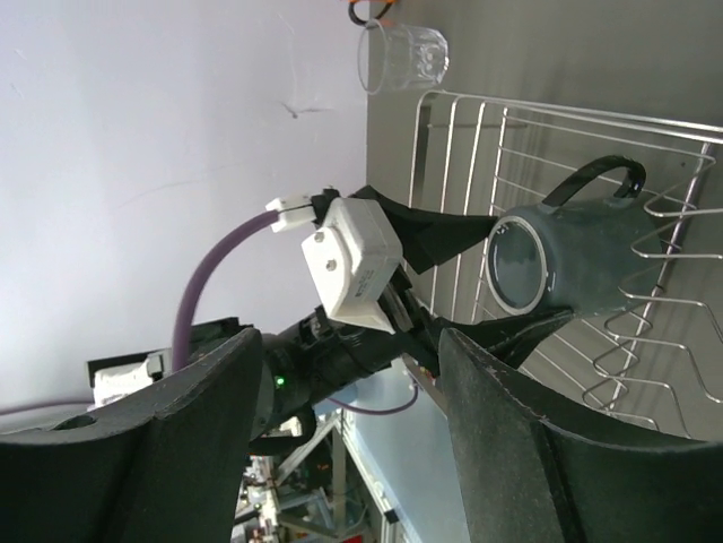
Question: am i left of the dark grey cup
[1] Yes
[2] No
Answer: [1] Yes

Question: am i left of the rack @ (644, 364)
[1] No
[2] Yes
Answer: [2] Yes

Question: Tell me the along-axis distance from the gripper's tips to the rack.
[1] 9.3 cm
[2] 26.5 cm
[3] 15.7 cm
Answer: [1] 9.3 cm

